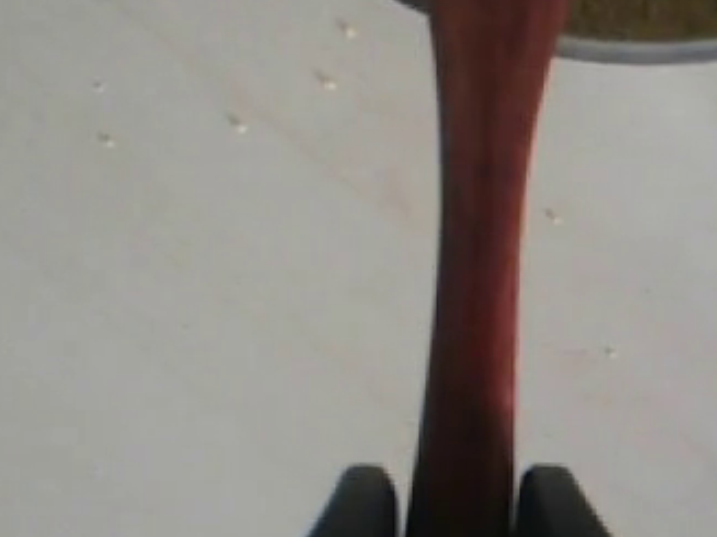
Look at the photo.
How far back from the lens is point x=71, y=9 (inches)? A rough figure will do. About 8 inches
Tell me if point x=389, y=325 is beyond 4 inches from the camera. Yes
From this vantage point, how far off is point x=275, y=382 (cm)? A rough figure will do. About 23 centimetres
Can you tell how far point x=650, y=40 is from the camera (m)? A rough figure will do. About 0.13 metres
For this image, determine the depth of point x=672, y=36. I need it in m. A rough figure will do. About 0.14 metres
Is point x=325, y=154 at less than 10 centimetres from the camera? No
